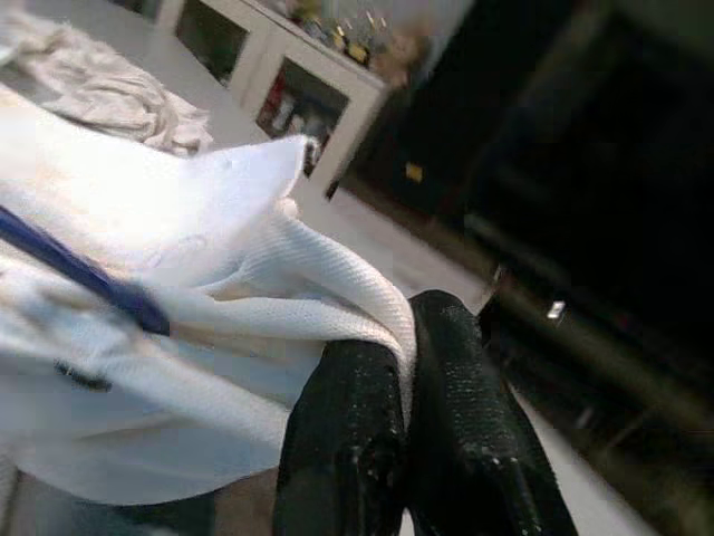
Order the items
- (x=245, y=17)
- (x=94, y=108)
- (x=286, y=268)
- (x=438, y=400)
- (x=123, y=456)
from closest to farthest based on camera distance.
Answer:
(x=438, y=400), (x=286, y=268), (x=123, y=456), (x=94, y=108), (x=245, y=17)

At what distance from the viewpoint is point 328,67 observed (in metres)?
1.161

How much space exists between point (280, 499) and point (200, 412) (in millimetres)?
44

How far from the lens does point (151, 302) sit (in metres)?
0.106

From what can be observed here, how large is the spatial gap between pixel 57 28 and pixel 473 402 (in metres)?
0.844

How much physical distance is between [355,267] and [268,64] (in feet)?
4.147

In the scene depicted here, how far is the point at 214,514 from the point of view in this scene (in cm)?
22.3

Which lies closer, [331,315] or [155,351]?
[331,315]

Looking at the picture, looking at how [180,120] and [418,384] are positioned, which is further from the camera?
[180,120]

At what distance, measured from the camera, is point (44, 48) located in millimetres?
595

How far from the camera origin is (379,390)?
6.3cm

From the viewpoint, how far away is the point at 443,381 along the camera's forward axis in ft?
0.211

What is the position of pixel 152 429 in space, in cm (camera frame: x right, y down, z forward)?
(-5.3, 4.3, 11.5)

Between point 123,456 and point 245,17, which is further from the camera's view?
point 245,17

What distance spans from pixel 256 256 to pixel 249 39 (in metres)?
1.281

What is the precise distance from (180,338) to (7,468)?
0.156 meters

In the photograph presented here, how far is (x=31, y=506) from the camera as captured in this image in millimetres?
187

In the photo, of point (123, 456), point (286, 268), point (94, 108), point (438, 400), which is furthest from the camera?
point (94, 108)

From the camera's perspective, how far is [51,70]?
551mm

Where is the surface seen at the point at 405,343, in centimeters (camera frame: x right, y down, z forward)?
(0.8, 1.3, 7.3)

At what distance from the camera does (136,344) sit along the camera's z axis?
0.105 metres

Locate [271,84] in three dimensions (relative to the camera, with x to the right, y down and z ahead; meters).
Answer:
(-0.238, -0.497, 1.240)
